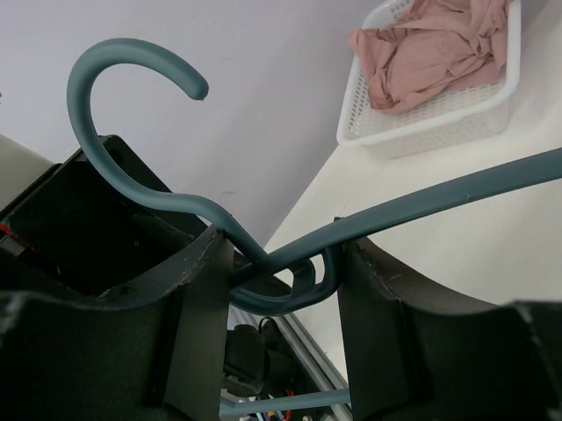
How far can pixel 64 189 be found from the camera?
0.531 feet

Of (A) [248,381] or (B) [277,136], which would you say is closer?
(A) [248,381]

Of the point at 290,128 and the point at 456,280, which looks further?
the point at 290,128

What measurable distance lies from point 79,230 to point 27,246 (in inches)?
0.85

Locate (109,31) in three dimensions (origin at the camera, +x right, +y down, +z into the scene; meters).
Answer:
(-0.266, -0.263, 0.541)

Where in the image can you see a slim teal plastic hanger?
[422, 203]

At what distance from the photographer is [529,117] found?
1.643 ft

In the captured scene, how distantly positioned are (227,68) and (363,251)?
59.5 cm

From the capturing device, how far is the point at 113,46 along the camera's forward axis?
108 mm

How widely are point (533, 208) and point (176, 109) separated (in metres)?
0.564

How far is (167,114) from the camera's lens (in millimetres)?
604

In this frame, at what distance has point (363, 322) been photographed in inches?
3.59

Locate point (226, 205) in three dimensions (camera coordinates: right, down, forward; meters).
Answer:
(-0.111, 0.010, 0.711)

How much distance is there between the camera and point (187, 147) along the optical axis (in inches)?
25.14

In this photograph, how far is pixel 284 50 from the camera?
0.666 m

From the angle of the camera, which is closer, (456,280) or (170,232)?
(170,232)

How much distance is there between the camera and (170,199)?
13.2 cm

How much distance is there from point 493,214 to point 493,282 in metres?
0.099
